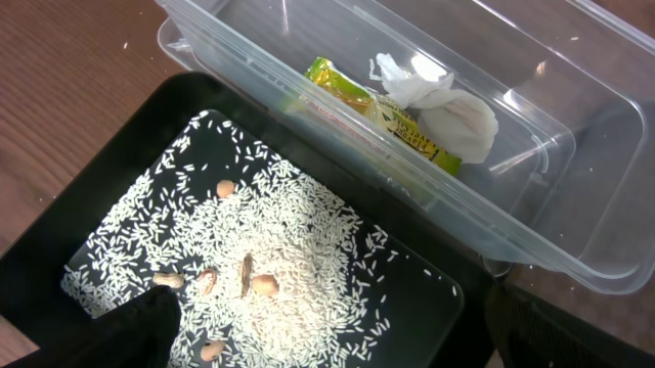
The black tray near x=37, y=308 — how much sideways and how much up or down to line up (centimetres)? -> 18.5 to the left, 9.0 down
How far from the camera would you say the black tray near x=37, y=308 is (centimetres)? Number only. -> 20.9
